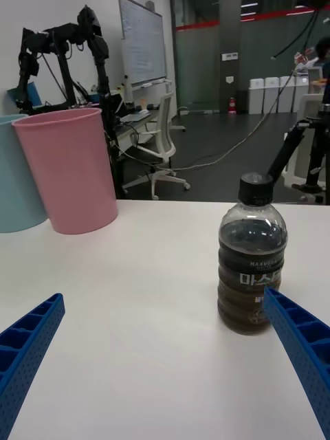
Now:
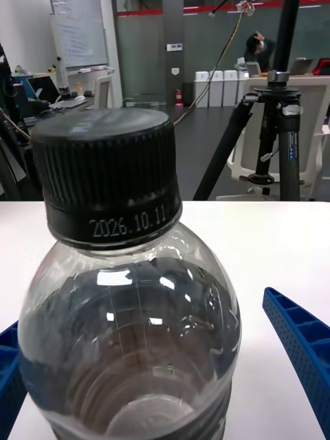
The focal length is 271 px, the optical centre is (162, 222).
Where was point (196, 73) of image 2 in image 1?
[251, 80]
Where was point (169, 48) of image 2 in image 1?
[224, 57]
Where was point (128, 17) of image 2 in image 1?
[185, 31]
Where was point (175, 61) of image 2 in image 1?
[230, 70]
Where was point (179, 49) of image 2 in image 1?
[235, 58]
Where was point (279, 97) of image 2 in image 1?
[327, 124]
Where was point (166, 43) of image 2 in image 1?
[222, 53]
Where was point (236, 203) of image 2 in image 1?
[288, 206]
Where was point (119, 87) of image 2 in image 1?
[175, 97]
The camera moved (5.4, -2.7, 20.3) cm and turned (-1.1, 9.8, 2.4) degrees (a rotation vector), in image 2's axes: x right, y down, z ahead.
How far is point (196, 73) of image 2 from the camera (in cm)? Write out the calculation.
In image 1: (251, 80)
Lens distortion: small
With the camera's turn undone = (251, 80) rotated by (1.1, -9.8, -2.4) degrees = (197, 76)
Parallax in y = 76 - 73 = 3 px, too small to triangulate
Estimated depth: about 586.5 cm
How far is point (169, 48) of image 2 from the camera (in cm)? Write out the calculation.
In image 1: (224, 57)
Lens distortion: small
With the camera's turn undone = (224, 57) rotated by (1.1, -9.8, -2.4) degrees = (170, 52)
Parallax in y = 52 - 48 = 4 px, too small to triangulate
Estimated depth: about 577.2 cm
